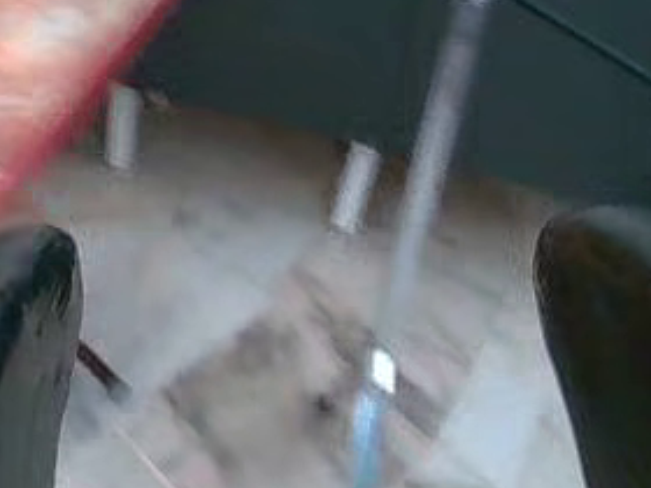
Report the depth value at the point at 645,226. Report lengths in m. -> 0.090
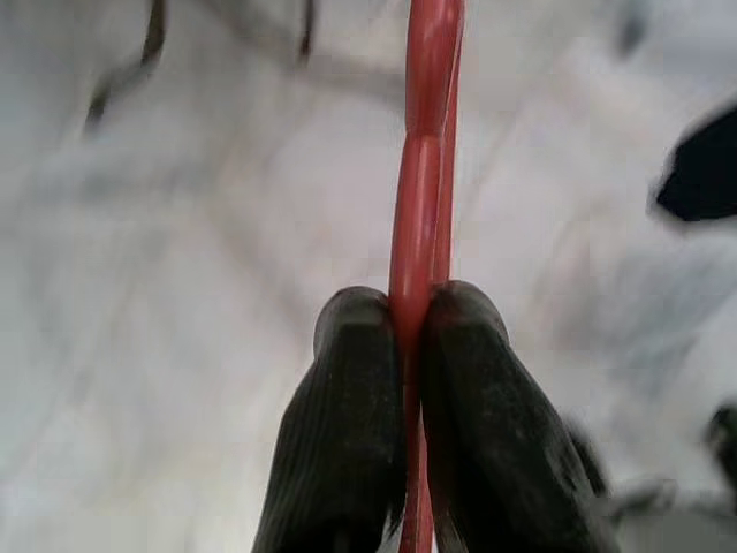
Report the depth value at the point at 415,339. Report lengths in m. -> 0.086
